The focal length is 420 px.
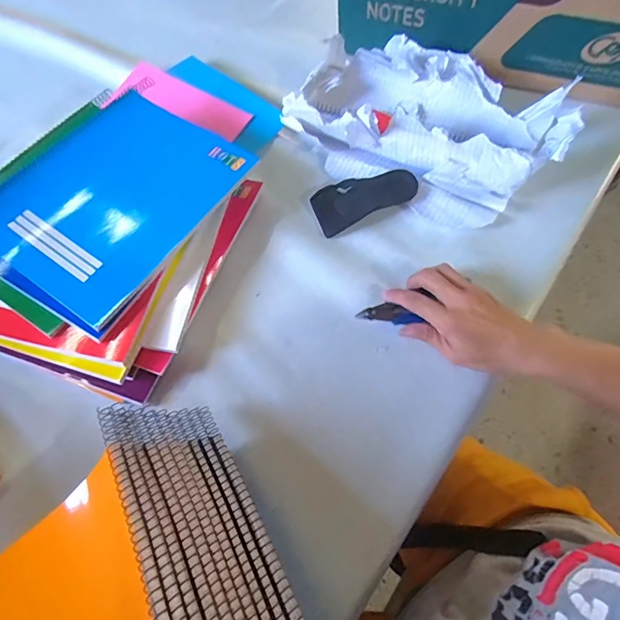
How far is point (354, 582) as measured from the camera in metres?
0.345

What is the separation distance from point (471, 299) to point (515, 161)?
0.553 feet

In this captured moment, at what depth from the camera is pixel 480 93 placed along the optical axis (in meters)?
0.514

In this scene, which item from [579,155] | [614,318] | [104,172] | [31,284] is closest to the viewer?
[31,284]

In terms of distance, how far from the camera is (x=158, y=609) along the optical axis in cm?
24.2

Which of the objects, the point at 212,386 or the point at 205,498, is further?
the point at 212,386

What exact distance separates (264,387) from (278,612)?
0.614 ft

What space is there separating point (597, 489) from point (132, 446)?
3.969 feet

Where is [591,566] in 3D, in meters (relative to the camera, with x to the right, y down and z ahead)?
(0.161, 0.147, 0.241)

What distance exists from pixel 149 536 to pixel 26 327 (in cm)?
25.2

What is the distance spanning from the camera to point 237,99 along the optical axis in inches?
22.11

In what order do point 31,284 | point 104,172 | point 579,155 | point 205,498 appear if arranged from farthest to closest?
1. point 579,155
2. point 104,172
3. point 31,284
4. point 205,498

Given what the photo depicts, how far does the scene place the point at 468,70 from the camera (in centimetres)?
50.8

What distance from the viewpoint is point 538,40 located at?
50.4 centimetres

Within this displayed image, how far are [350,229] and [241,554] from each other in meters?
0.337

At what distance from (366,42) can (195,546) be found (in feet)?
2.053

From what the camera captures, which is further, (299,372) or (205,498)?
(299,372)

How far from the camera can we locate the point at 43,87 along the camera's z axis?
0.628 m

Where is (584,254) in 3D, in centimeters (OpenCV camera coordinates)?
(91.7, -18.4, 140.9)

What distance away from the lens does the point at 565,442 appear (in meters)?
1.091

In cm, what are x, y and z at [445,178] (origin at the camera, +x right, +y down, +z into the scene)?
(15.4, -14.9, 47.9)

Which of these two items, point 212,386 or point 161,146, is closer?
point 212,386

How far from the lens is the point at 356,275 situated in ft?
1.497
